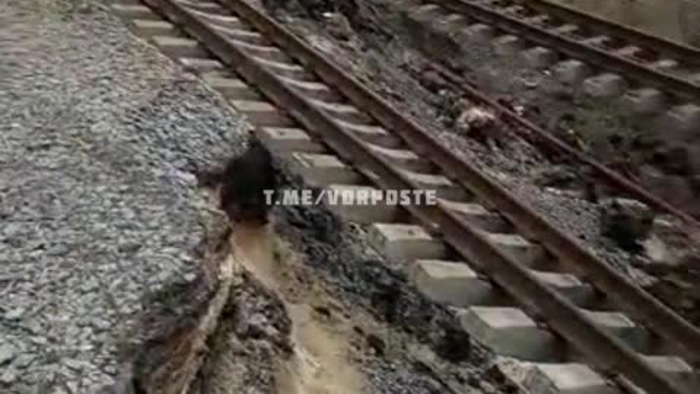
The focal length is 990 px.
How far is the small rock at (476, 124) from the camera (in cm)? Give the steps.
Edge pixels: (456, 118), (495, 136)
Actual size ≈ 31.6 cm
Size in pixels = √((495 - 456)² + (136 - 118)²) = 43 px
Depth = focal length · actual size / size in pixels = 990 · 31.6 / 43 = 727.5 cm
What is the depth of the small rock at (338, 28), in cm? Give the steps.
Edge pixels: (323, 14), (353, 32)
Actual size ≈ 28.8 cm
Size in pixels = √((353 - 323)² + (32 - 14)²) = 35 px
Depth = focal length · actual size / size in pixels = 990 · 28.8 / 35 = 814.6 cm
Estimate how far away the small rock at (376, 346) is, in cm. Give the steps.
Edge pixels: (368, 334), (384, 354)
Actual size ≈ 12.0 cm
Size in pixels = √((384 - 368)² + (354 - 334)²) = 26 px
Depth = focal length · actual size / size in pixels = 990 · 12.0 / 26 = 456.9 cm
